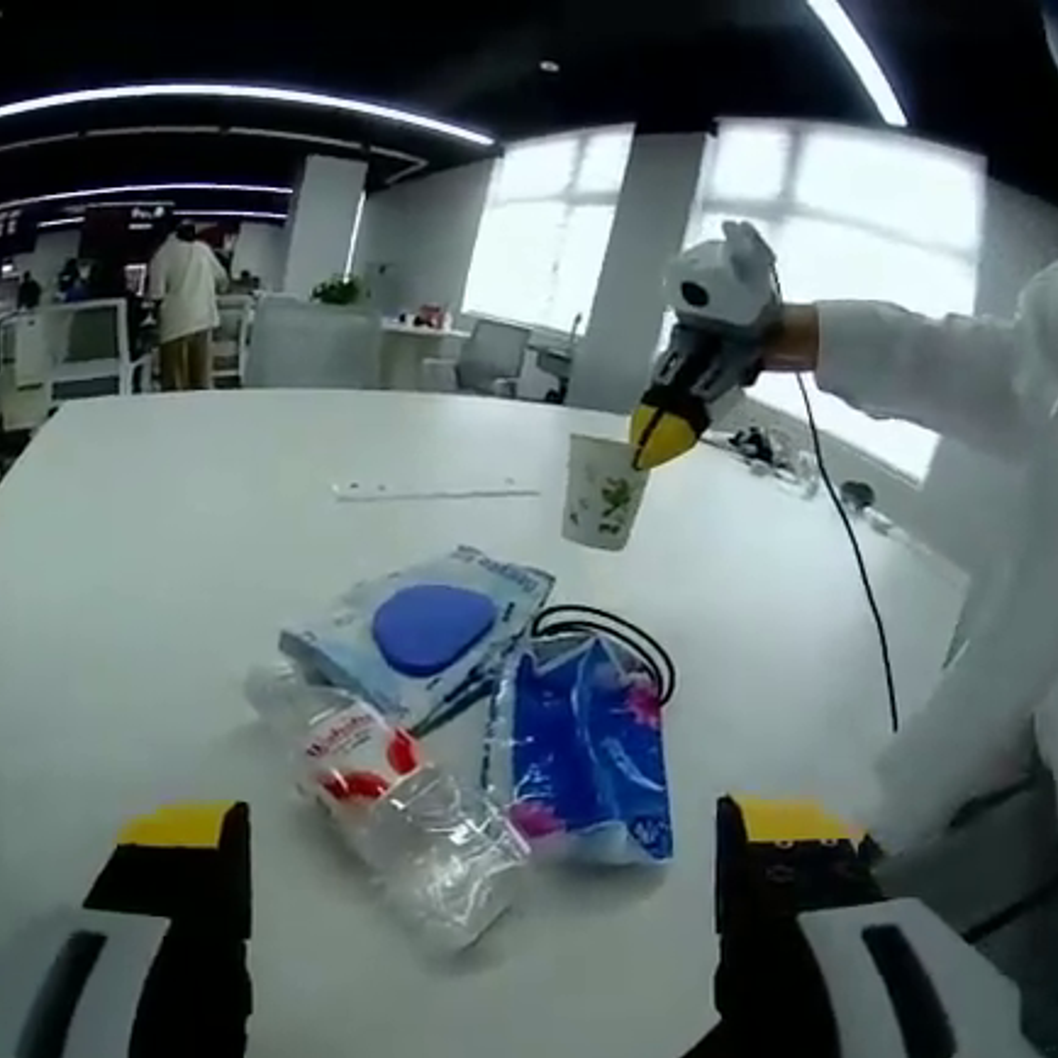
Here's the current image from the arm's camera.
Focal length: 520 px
<question>If the picture were flipped upside down, would the crushed plastic bottle @ (444,852) be below the paper cup?</question>
<answer>no</answer>
<question>If the picture were mirrored horizontally, on which side of the blue disc would the paper cup show up, left or right?</question>
<answer>left</answer>
<question>In a horizontally flipped copy of this photo, which side would the paper cup be on compared with the blue disc, left or right?</question>
<answer>left</answer>
<question>Is the claim 'the blue disc is nearer the camera than the crushed plastic bottle @ (444,852)' false?</question>
<answer>yes</answer>
